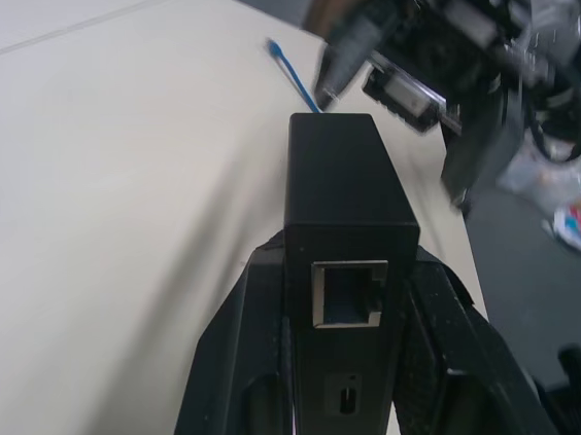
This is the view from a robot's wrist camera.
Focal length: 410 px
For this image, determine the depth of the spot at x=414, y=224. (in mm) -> 65 mm
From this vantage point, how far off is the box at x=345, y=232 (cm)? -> 6.5 cm
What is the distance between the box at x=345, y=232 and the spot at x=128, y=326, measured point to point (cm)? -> 14.4 cm
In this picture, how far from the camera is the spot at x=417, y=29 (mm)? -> 149 mm
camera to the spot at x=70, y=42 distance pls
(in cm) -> 32.9 cm
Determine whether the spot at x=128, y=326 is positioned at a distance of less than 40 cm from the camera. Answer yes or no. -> Yes
